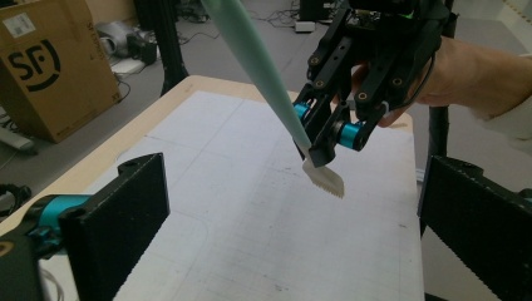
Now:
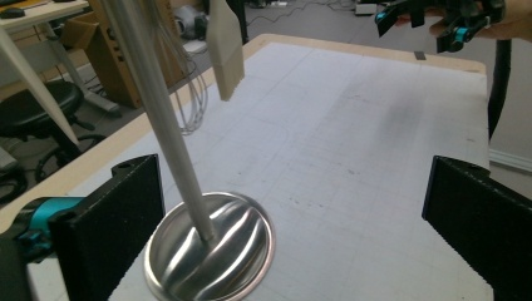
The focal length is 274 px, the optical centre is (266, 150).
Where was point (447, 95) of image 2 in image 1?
[378, 164]
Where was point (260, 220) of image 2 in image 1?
out of view
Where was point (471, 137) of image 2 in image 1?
[402, 222]
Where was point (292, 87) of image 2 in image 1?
[217, 157]
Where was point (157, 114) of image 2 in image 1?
moved
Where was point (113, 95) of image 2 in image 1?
[26, 127]
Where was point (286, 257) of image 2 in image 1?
out of view
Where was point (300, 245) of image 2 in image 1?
out of view
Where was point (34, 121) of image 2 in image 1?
out of view
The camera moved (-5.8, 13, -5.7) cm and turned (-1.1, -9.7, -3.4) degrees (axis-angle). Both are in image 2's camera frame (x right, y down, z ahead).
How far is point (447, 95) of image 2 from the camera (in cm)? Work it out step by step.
Same point in image 1: (378, 164)
Lens distortion: small
With the camera's turn undone = (378, 164) rotated by (1.1, 9.7, 3.4) degrees = (436, 168)
Parallax in y = 168 - 95 = 73 px
Pixels from centre = 168 - 150 = 18 px
Depth = (focal length * move down - pixels from centre * move ahead) / parallax = (274 * 13 - 18 * (-5.7)) / 73 = (3562 - (-102.6)) / 73 = 3664.6 / 73 = 50.2 cm
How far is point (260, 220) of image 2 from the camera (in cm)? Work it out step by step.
Same point in image 1: out of view, so can't triangulate
Depth ~ 32.6 cm
